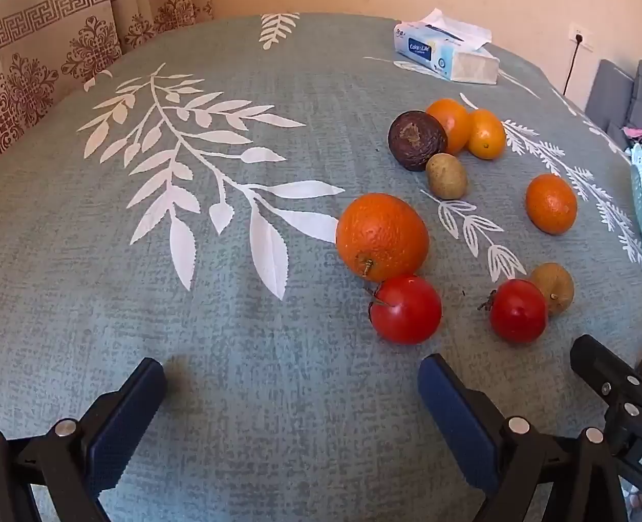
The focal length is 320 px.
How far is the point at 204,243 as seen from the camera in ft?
0.483

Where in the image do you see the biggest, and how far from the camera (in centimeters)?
[382, 236], 11.8 centimeters

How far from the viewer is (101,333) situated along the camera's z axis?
11.0 cm

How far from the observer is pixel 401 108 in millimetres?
249

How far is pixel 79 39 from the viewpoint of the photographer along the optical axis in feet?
0.996

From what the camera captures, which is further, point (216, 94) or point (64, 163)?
point (216, 94)

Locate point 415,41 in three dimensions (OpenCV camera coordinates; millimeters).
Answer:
(130, -284, 324)

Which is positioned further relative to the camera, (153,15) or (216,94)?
(153,15)

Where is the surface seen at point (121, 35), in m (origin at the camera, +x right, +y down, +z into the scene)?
(-0.367, -0.445, 0.397)

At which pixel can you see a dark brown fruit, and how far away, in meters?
(417, 139), 0.181 meters

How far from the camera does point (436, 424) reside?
0.099 m

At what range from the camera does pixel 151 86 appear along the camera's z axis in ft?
0.874

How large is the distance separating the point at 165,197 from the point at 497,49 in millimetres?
627

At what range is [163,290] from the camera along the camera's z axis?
0.419 feet

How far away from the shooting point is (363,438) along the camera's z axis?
3.77 inches

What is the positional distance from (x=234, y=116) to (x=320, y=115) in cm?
6.9

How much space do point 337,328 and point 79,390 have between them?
11.2 cm

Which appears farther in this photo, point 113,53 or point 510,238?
point 113,53

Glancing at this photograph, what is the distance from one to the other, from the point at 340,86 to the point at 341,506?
310mm
